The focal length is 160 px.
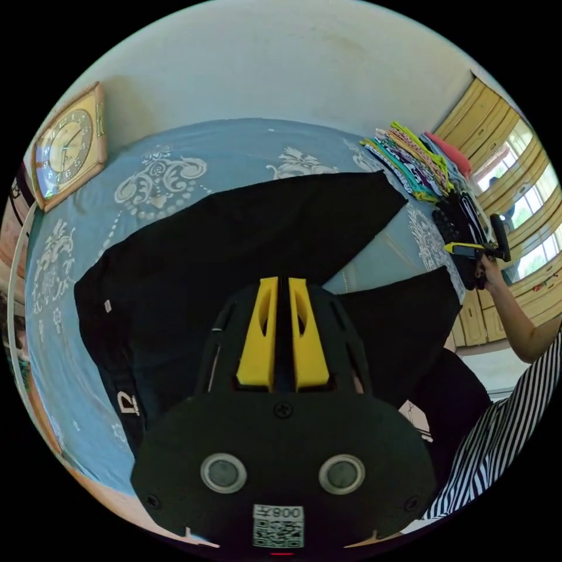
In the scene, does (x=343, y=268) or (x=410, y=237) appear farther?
(x=410, y=237)

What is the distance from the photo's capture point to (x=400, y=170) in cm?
58.9

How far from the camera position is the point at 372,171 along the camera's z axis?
570mm

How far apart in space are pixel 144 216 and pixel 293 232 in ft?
1.137

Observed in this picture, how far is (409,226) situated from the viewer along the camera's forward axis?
490 mm

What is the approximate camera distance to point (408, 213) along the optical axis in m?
0.522

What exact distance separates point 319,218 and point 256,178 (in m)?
0.199

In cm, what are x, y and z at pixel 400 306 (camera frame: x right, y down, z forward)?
(28.3, 4.8, 33.6)

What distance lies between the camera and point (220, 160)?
1.209 ft

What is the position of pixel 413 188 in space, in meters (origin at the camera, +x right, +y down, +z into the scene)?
(0.643, -0.482, 0.571)

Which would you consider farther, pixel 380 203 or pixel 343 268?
pixel 380 203

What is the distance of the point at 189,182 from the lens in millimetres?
324

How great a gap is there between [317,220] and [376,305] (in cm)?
24.0

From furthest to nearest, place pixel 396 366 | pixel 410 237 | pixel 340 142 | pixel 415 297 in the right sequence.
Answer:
pixel 340 142 → pixel 410 237 → pixel 415 297 → pixel 396 366

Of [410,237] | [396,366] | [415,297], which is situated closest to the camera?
[396,366]

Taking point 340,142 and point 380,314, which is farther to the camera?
point 340,142

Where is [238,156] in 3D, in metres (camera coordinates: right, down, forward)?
(-0.131, -0.385, 0.388)

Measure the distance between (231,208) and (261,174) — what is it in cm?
14.4

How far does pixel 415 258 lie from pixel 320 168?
43.9 cm

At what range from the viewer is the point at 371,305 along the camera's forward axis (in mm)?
313

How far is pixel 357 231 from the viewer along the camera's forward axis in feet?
1.325

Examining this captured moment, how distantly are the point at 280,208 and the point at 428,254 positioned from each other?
57.0 centimetres

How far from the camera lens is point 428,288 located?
1.288ft
